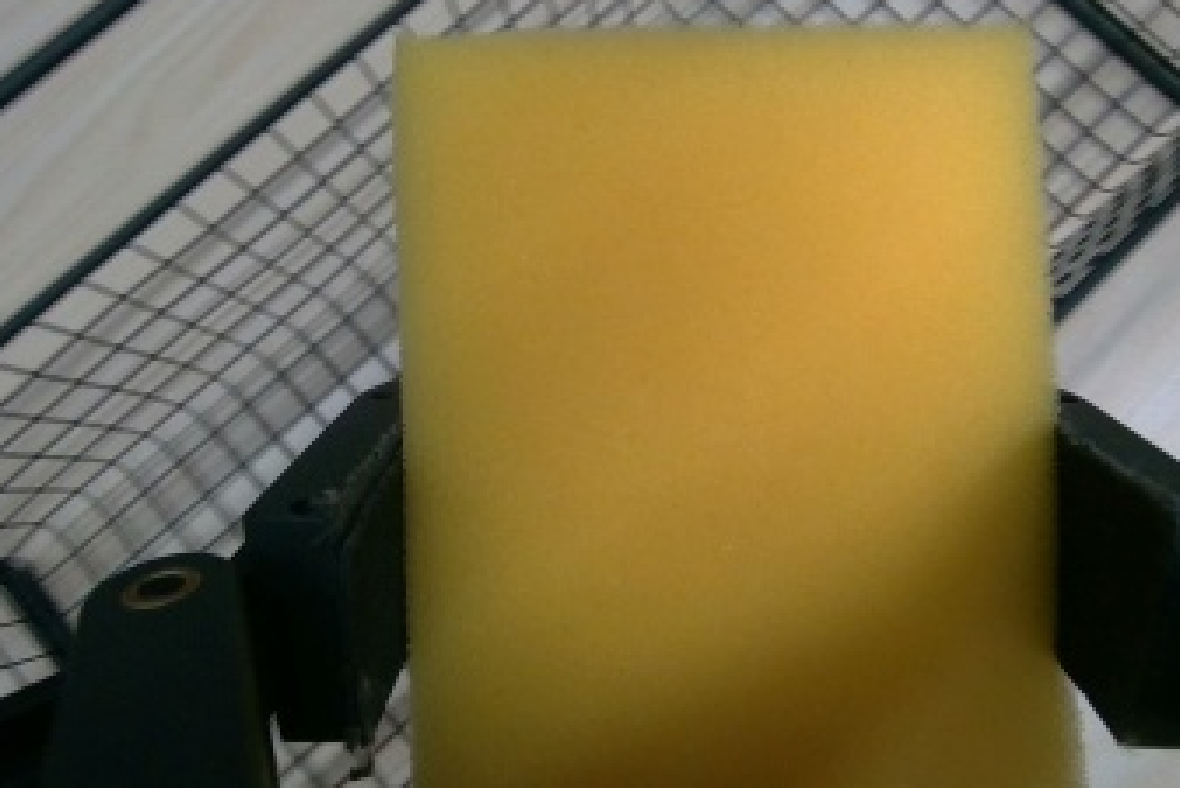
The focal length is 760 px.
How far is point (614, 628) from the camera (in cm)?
7.6
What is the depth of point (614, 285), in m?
0.076
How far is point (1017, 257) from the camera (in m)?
0.078
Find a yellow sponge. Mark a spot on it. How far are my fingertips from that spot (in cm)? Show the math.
Where the fingertips would meet: at (709, 418), depth ≈ 11.4 cm
Yellow sponge: at (730, 404), depth ≈ 7.6 cm
Forward = object depth - fingertip depth = 7.6 - 11.4 = -3.8 cm
Right of the fingertips ≈ -0.1 cm
Down from the fingertips ≈ -0.4 cm
Distance = √(forward² + right² + down²) = √((-3.8)² + (-0.1)² + (-0.4)²) = 3.8 cm
